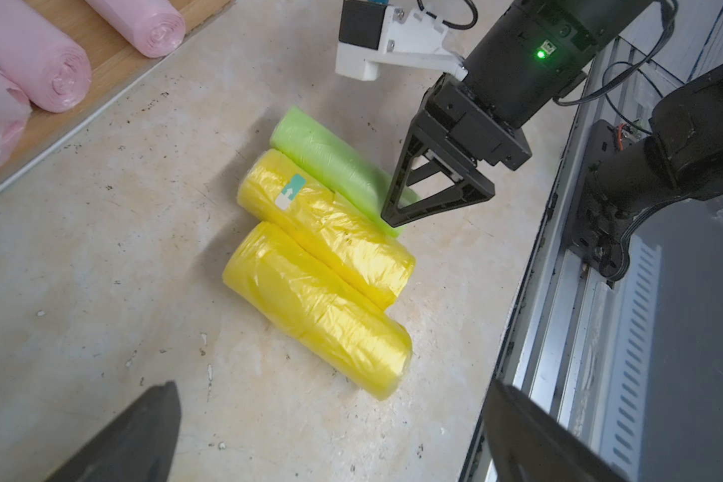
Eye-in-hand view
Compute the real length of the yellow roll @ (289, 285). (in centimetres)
12.9

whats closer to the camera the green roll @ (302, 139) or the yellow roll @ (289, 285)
yellow roll

